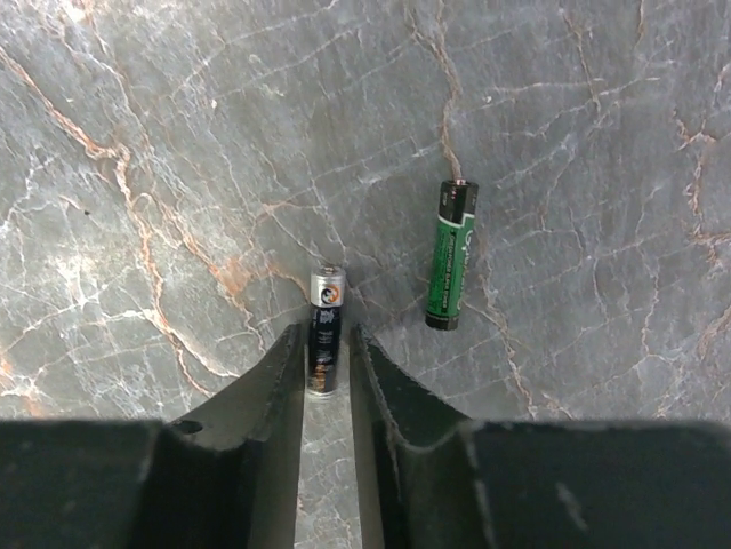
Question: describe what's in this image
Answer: Two small batteries lie on a veined, stone-like surface, one of them between the jaws of a gripper.

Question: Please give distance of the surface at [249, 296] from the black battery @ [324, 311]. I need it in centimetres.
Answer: 2.3 cm

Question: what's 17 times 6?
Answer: 17 times 6 is 102.

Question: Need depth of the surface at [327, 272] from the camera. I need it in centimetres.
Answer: 14.3 cm

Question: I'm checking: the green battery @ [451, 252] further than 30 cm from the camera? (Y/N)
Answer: N

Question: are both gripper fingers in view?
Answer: Yes, both are visible.

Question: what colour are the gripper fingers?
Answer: The gripper fingers are black.

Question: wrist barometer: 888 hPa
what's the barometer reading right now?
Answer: 888 hPa

